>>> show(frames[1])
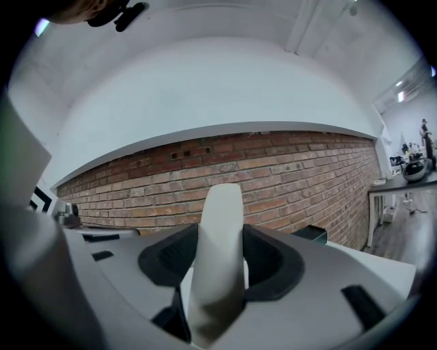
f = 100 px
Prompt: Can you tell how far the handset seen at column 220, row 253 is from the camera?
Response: 8.0 cm.

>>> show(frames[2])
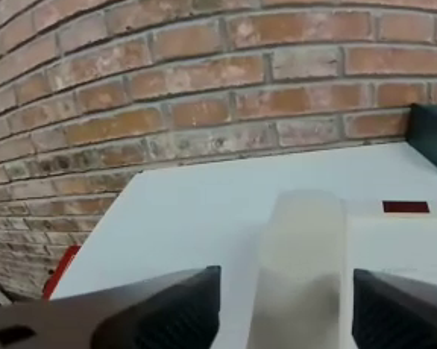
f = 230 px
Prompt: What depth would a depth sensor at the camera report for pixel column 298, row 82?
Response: 34.0 cm.

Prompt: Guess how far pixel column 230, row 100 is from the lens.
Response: 37.9 cm.

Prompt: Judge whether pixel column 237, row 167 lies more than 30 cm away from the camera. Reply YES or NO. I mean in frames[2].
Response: YES.

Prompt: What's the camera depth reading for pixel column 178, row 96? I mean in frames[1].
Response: 48.2 cm.

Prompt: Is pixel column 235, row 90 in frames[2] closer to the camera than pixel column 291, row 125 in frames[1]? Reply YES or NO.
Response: YES.

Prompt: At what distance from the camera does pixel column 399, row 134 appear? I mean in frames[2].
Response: 34.5 cm.

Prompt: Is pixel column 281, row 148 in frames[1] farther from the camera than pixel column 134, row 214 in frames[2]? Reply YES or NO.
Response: YES.

